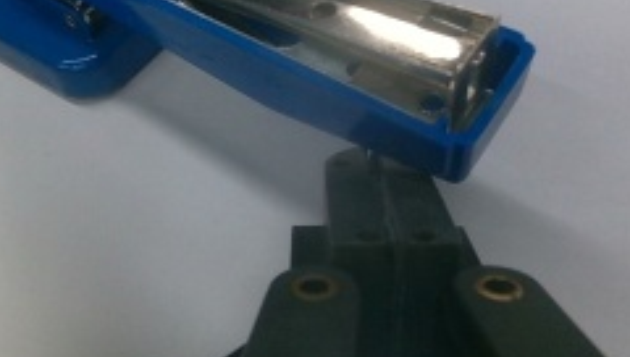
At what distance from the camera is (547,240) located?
0.365ft

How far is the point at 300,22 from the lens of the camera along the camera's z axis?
0.096 meters

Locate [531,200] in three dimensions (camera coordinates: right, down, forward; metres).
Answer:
(0.044, 0.004, 0.116)

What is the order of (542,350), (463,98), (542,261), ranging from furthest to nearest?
(542,261)
(463,98)
(542,350)

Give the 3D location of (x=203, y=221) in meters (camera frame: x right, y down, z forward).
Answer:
(-0.023, 0.009, 0.117)

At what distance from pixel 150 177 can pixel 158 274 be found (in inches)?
0.88

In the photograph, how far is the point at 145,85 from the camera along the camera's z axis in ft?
0.444

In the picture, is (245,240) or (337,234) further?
(245,240)

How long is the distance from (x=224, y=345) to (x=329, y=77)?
0.052 m

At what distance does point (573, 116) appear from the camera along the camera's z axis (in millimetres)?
126

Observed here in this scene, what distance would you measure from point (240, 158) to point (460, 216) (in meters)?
0.048

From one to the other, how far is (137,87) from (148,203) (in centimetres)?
3.2

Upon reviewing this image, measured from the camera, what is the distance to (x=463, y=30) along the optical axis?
0.294ft

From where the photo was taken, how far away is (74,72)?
128 millimetres

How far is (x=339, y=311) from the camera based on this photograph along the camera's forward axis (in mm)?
65

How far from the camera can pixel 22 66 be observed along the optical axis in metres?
0.136

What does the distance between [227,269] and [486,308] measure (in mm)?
59

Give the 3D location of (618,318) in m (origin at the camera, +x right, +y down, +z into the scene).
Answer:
(0.055, 0.025, 0.103)

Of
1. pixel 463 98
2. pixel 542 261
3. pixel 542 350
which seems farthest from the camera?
pixel 542 261

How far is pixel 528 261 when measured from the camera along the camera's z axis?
10.9 centimetres

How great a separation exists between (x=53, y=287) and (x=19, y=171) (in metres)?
0.030

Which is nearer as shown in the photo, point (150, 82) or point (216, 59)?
point (216, 59)

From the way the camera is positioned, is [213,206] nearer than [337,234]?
No
